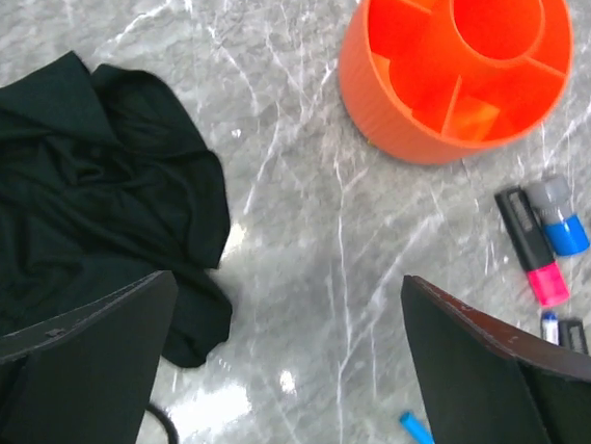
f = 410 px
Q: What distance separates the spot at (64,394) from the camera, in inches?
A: 3
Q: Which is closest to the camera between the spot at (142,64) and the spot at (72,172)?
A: spot at (72,172)
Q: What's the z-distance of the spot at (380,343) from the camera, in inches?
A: 13
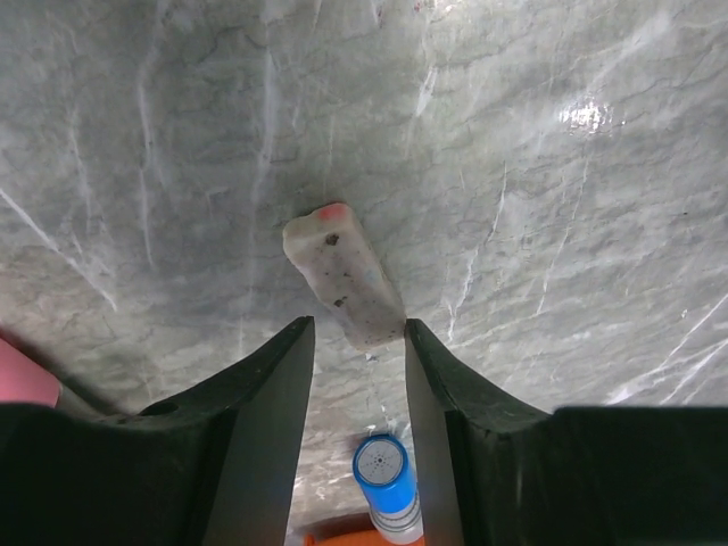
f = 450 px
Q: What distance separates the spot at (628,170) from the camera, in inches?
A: 5
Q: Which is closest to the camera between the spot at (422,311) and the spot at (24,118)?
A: spot at (24,118)
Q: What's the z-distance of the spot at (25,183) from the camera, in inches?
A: 5
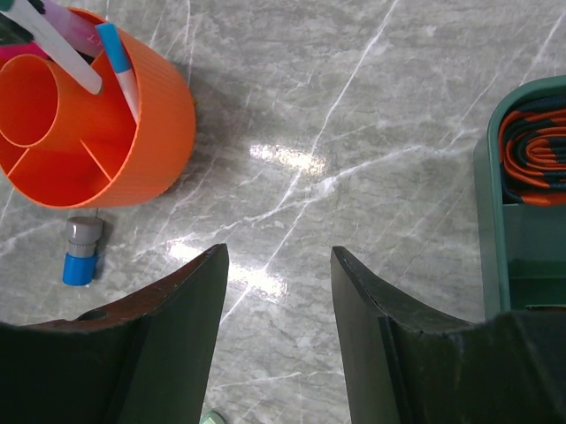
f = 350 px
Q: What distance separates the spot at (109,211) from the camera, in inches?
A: 14
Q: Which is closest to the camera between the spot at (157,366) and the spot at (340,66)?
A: spot at (157,366)
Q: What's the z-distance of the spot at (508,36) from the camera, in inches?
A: 10
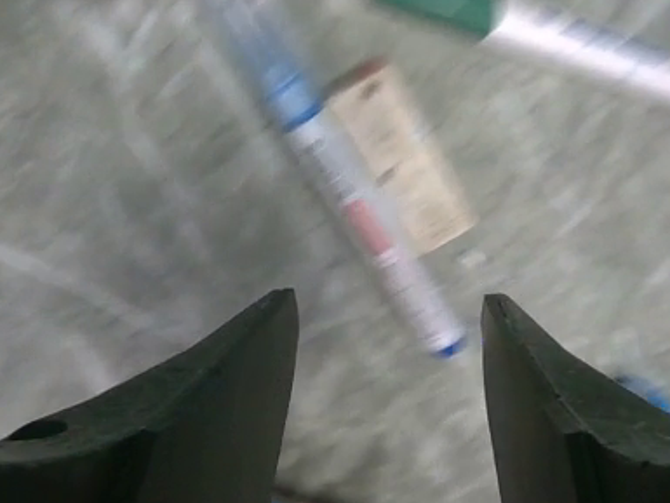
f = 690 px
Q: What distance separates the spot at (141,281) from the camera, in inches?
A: 8
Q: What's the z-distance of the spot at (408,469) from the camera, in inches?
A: 10
